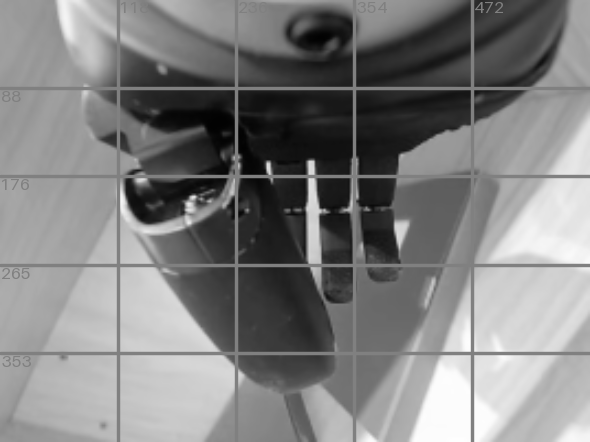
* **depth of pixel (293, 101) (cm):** 5.3
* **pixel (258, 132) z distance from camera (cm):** 6.4
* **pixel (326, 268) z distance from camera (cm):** 14.5
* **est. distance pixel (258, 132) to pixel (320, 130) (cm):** 1.4
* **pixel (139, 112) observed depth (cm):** 5.5
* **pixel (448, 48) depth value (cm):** 4.6
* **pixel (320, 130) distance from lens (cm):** 6.5
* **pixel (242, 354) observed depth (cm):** 7.3
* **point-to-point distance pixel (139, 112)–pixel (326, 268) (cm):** 10.9
